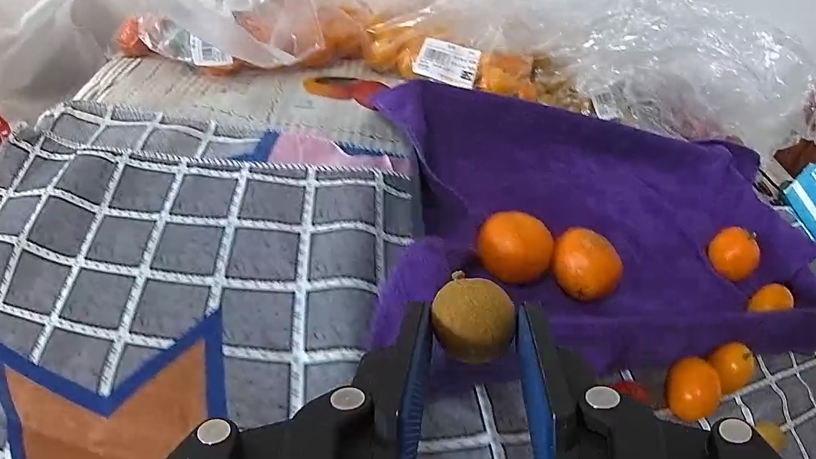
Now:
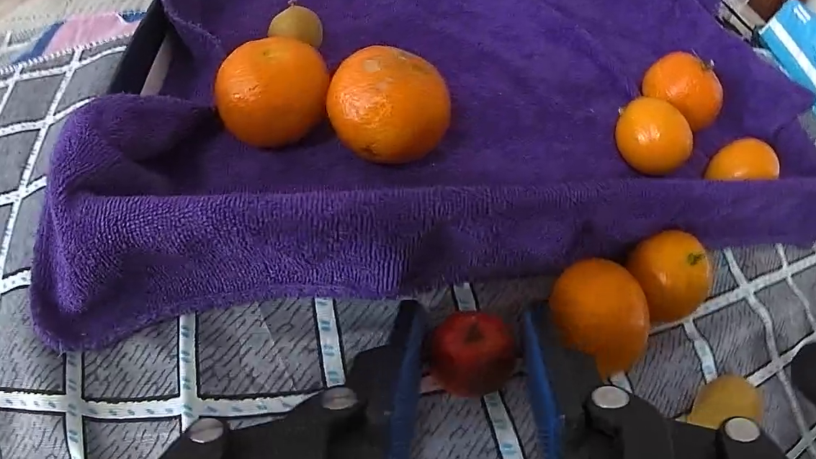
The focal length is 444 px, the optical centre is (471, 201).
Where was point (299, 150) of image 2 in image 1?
[529, 287]
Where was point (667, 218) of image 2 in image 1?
[731, 334]
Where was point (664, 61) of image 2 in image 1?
[723, 233]
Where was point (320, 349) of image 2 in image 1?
hidden
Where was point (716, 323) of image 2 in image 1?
[753, 398]
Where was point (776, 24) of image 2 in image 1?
[797, 185]
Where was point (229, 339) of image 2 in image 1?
[508, 398]
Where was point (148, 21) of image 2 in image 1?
[419, 177]
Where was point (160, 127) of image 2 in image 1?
[458, 263]
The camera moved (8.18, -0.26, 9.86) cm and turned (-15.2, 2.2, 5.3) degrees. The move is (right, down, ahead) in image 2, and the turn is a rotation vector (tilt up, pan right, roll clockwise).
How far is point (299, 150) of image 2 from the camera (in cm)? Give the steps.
In image 1: (529, 287)
Lens distortion: too large to triangulate
Depth by eye ≈ 14.2 cm
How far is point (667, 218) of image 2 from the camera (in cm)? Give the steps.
In image 1: (731, 334)
Lens distortion: too large to triangulate
Depth by eye ≈ 13.9 cm
